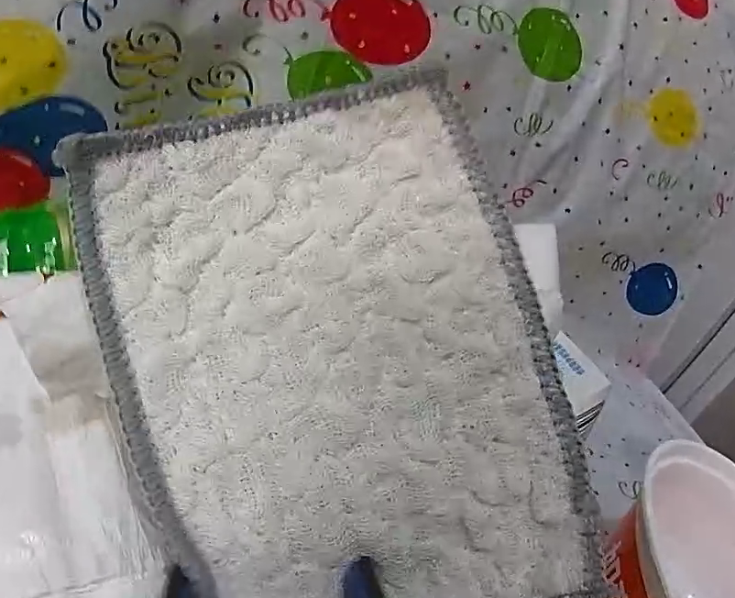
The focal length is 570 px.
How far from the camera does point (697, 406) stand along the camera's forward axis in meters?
0.558

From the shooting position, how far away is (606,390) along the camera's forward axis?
0.497ft

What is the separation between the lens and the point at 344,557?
10.3 cm

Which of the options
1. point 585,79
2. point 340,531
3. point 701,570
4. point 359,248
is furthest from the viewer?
point 585,79

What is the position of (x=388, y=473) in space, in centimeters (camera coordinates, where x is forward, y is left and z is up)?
(11.0, -0.5, -3.5)

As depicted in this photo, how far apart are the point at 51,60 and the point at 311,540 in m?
0.194

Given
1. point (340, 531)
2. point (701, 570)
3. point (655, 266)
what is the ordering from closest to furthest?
point (340, 531), point (701, 570), point (655, 266)

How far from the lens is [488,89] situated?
0.280m

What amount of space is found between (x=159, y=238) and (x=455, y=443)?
78mm

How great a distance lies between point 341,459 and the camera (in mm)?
110

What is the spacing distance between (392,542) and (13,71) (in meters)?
0.208

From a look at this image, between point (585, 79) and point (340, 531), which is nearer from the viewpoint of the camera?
point (340, 531)

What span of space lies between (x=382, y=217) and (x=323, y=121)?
2.9 centimetres

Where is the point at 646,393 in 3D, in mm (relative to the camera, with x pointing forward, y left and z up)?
(412, -226, -62)

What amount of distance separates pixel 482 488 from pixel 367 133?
8.6cm

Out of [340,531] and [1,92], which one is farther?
[1,92]

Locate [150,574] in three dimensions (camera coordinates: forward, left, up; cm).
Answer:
(11.2, 4.9, -6.2)

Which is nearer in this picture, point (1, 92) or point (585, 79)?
point (1, 92)

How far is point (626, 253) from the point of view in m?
0.378

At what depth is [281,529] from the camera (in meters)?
0.103

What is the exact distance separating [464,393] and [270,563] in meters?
0.053

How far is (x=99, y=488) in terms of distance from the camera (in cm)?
12.4

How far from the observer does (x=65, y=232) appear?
18.8 centimetres
